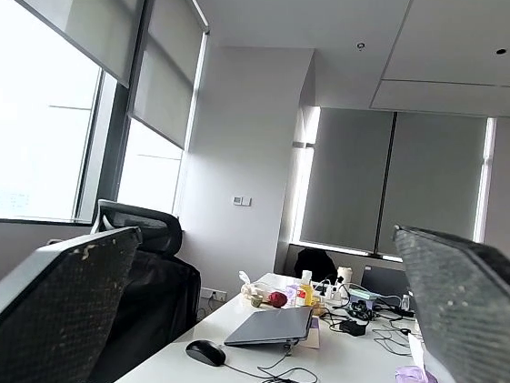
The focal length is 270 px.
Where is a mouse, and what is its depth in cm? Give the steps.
Pixel: (205, 352)
Edge pixels: (187, 345), (225, 358)
Size in pixels = sqrt((225 - 187)**2 + (358 - 345)**2) = 40 px
Real size ~ 10.2 cm
Depth = focal length * real size / size in pixels = 270 * 10.2 / 40 = 68.8 cm
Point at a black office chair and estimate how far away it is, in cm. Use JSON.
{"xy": [145, 270], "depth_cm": 75.7}
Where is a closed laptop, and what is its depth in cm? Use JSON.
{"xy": [265, 328], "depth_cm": 85.4}
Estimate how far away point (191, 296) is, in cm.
83.4
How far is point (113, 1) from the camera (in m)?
1.619
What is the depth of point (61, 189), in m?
1.560
